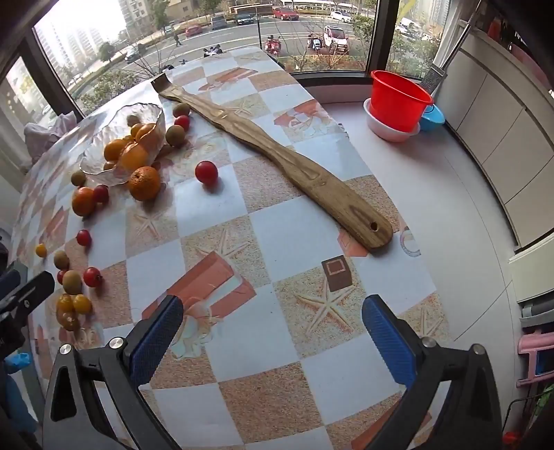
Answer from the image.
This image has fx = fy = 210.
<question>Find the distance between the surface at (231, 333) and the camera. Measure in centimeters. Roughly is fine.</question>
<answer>15 centimeters</answer>
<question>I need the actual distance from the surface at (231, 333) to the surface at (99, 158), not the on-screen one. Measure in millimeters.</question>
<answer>284 millimeters</answer>
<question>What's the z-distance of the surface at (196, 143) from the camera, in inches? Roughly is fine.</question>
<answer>9 inches</answer>
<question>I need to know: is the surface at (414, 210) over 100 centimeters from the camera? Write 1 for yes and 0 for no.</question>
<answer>0</answer>
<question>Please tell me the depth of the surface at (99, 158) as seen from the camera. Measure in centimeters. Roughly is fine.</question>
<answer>21 centimeters</answer>
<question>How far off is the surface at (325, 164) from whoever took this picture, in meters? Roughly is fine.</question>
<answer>0.20 meters</answer>
